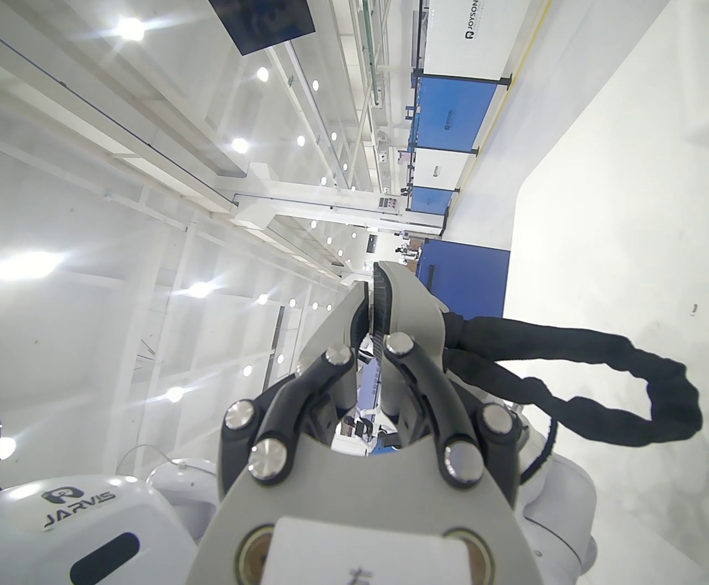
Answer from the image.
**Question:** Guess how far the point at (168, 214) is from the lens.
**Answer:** roughly 307 cm

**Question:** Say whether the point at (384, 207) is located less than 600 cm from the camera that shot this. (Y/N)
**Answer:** Y

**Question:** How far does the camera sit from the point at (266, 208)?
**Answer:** roughly 395 cm

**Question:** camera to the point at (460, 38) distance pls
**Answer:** roughly 261 cm

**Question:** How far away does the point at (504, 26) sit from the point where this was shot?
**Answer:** roughly 242 cm

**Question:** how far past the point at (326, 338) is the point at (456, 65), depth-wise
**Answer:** roughly 279 cm

